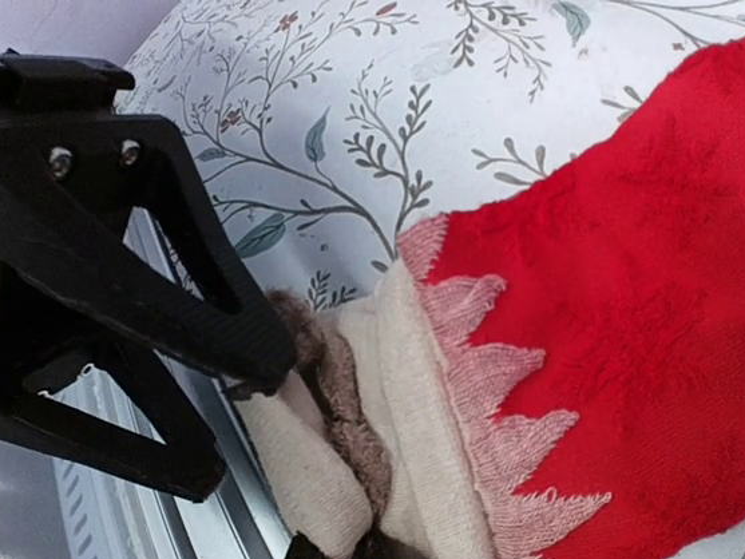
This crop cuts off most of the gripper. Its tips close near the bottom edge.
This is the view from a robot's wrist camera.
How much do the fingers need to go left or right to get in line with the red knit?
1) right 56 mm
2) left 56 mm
1) right 56 mm
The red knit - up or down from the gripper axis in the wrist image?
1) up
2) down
1) up
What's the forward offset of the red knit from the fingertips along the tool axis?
11 mm
